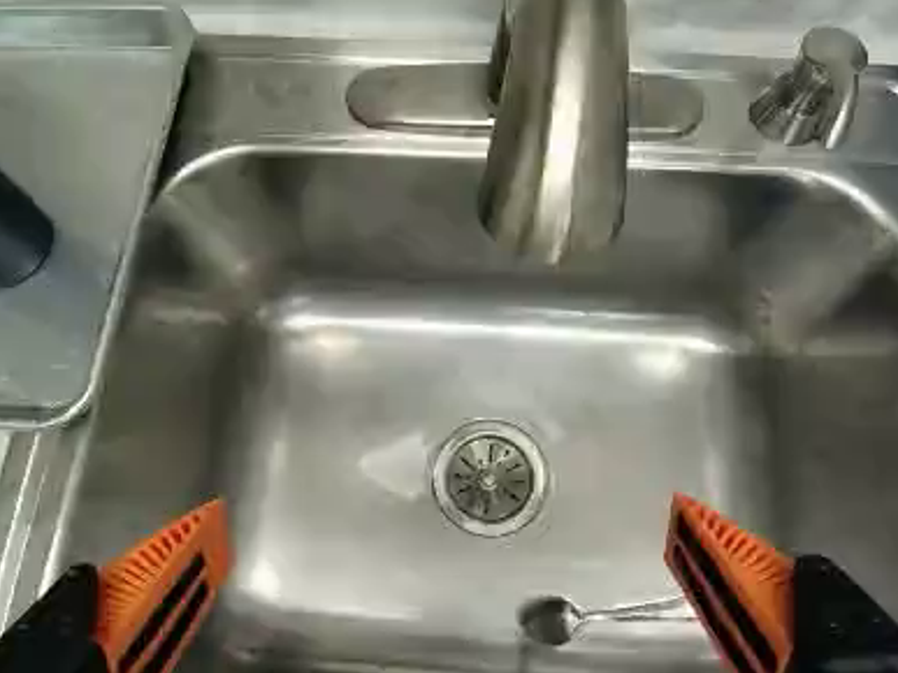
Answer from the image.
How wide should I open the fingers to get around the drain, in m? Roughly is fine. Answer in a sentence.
My estimate is 0.11 meters.
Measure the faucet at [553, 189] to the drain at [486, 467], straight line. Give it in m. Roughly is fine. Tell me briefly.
About 0.40 meters apart.
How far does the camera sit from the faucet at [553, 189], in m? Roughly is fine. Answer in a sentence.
The depth is 0.18 meters.
